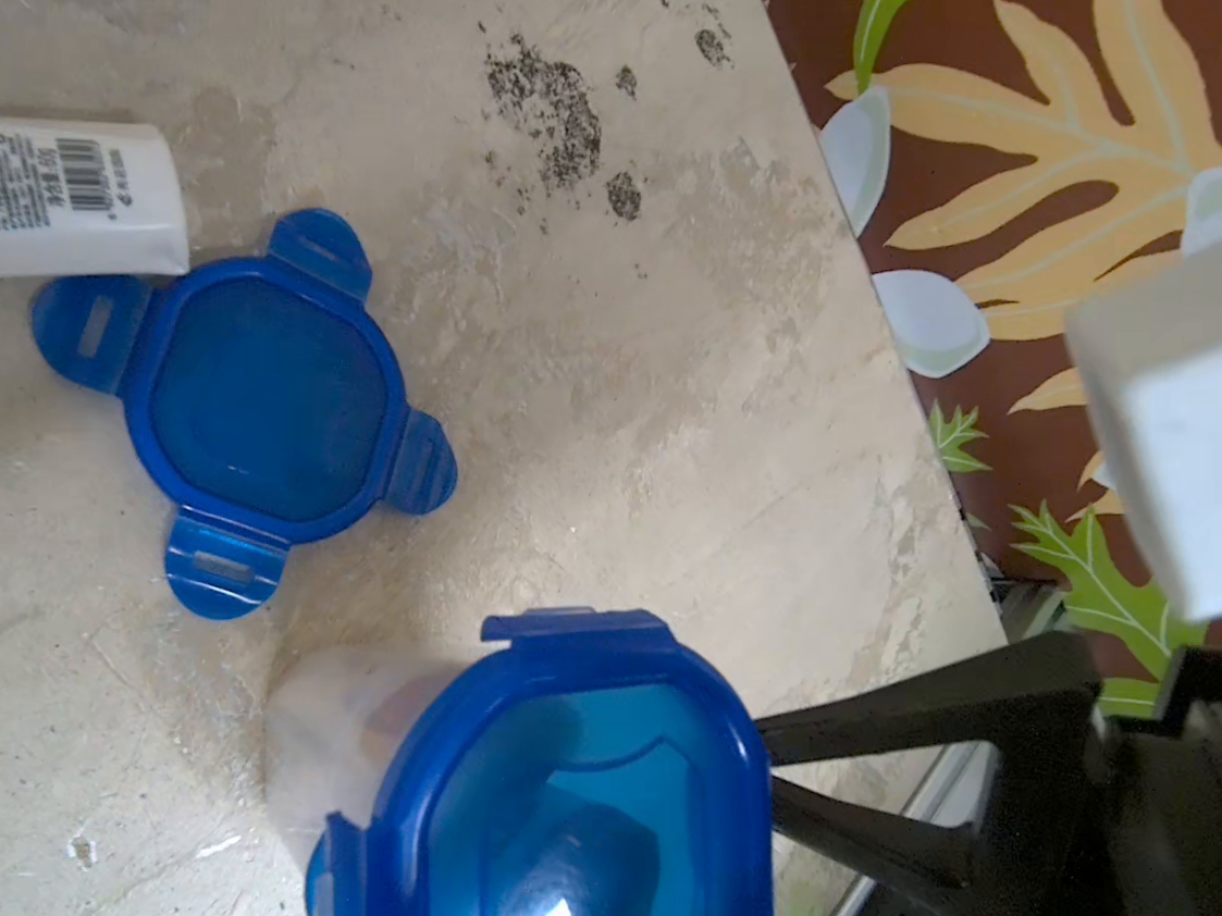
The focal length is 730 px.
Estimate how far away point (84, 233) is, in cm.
19.5
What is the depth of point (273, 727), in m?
0.230
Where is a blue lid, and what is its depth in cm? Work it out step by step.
Position in the image: (249, 368)
Opposite edges: (138, 453), (373, 324)
Size in pixels = sqrt((373 - 138)**2 + (453 - 324)**2) = 268 px
True size ~ 8.3 cm
Distance = focal length * true size / size in pixels = 730 * 8.3 / 268 = 22.6 cm
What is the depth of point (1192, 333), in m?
0.071
